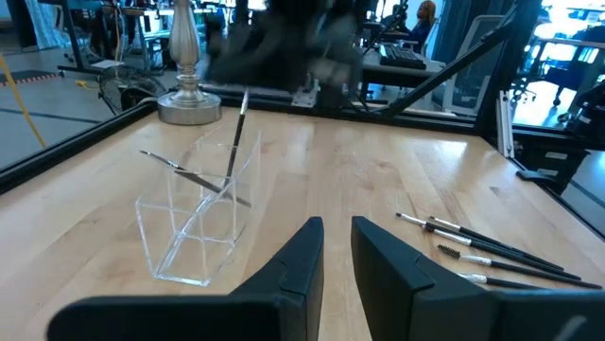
(1) Is the gripper located right or left of the smaller brush near [482, 260] in the camera view?
Solution: left
(2) In the picture, do the jaws of the gripper sit to the left or to the right of the thin dark brush near [455, 254]?
Solution: left
(3) Is 9 cm of forward travel too little to carry the fingertips to the point where they line up with the smaller brush near [482, 260]?
Solution: yep
